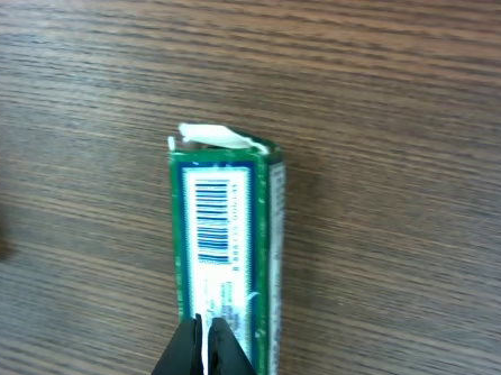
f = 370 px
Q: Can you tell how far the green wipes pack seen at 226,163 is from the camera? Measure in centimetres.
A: 9.3 cm
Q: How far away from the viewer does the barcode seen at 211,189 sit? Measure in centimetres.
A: 9.4 cm
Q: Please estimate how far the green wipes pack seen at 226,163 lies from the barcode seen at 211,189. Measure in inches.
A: 0.3 in
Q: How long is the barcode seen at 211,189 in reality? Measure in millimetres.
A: 22 mm
